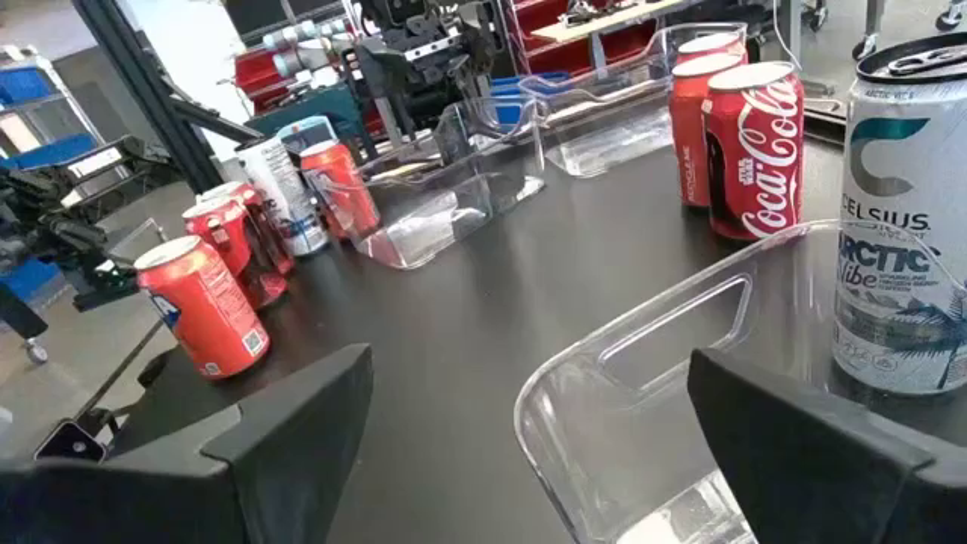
1. Reading the scene right to left like a line of text, which comes first, the red soda can at (692,73) or the silver can at (901,316)?
the silver can
2. If both were identical tools, which would look smaller to this wrist camera, the red soda can at (692,73) or the silver can at (901,316)?
the red soda can
3. In the horizontal range covered by the silver can at (901,316) and the red soda can at (692,73), is the silver can at (901,316) at the left or right end?
right
